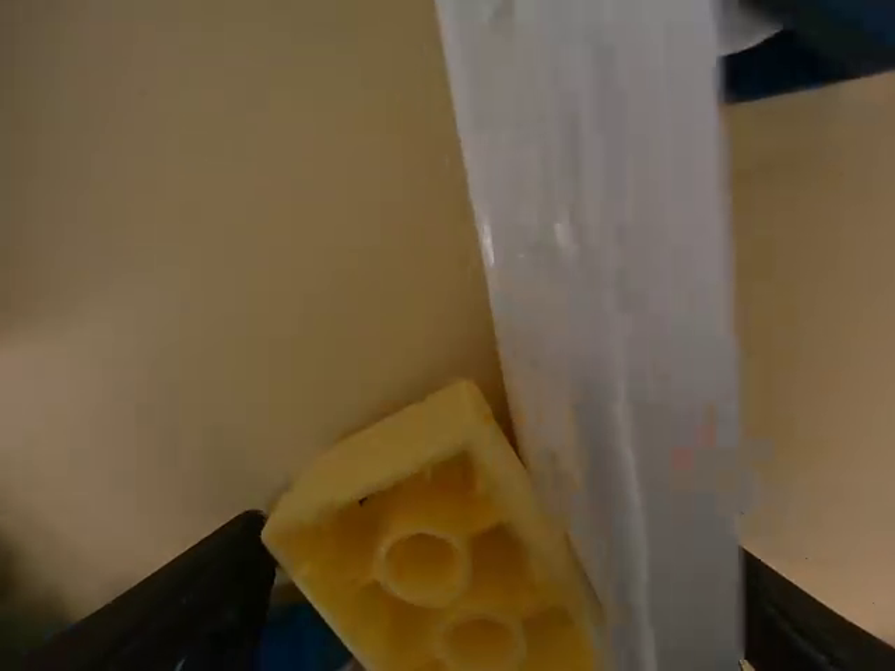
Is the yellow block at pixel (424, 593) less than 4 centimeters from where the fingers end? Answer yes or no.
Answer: yes
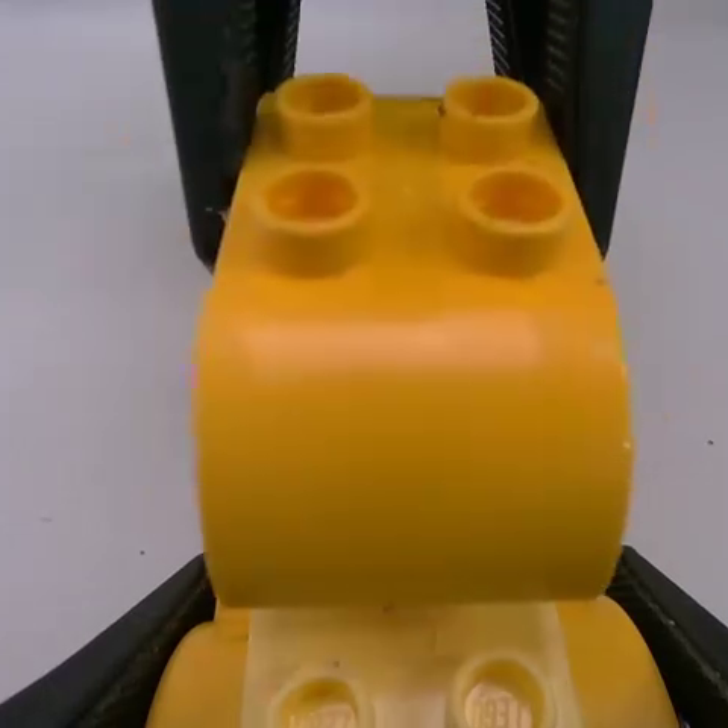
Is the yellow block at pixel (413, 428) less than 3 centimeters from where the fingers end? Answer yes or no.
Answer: no
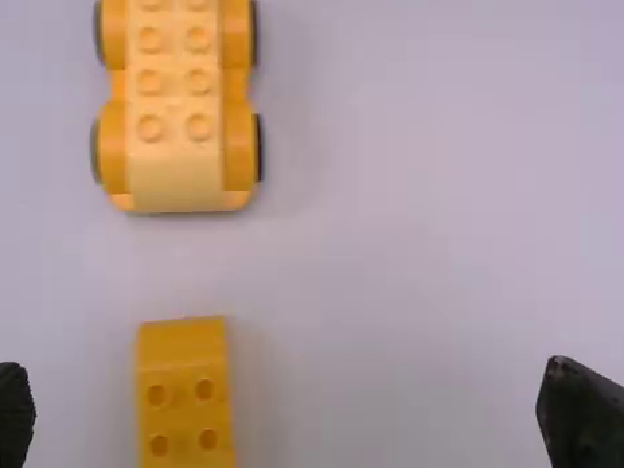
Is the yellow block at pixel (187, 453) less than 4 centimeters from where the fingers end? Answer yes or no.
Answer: no
